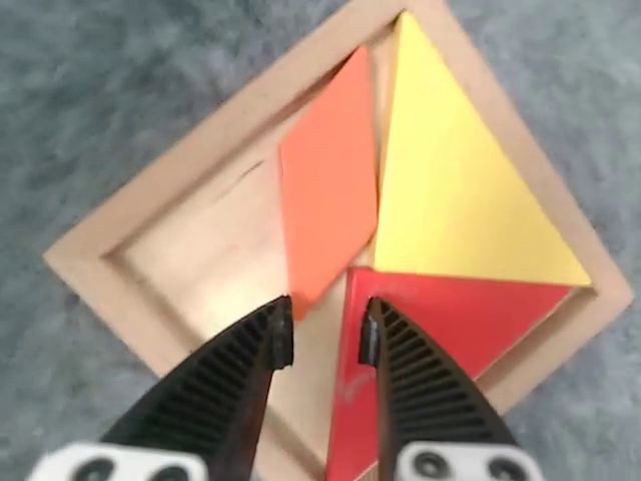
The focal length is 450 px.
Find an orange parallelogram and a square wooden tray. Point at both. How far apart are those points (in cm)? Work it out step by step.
Orange parallelogram: pixel (331, 180), depth ≈ 12.7 cm
Square wooden tray: pixel (91, 261), depth ≈ 11.7 cm
Difference in the image plane ≈ 6.5 cm
Depth difference = 12.7 − 11.7 = 1.0 cm
Total distance = √(difference in the image plane² + depth difference²) = √(6.5² + 1.0²) = 6.6 cm
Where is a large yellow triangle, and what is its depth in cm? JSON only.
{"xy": [461, 190], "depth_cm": 13.2}
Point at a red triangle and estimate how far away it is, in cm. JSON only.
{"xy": [451, 320], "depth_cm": 13.6}
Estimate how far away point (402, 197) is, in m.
0.129
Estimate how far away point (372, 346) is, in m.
0.114
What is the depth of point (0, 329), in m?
0.121
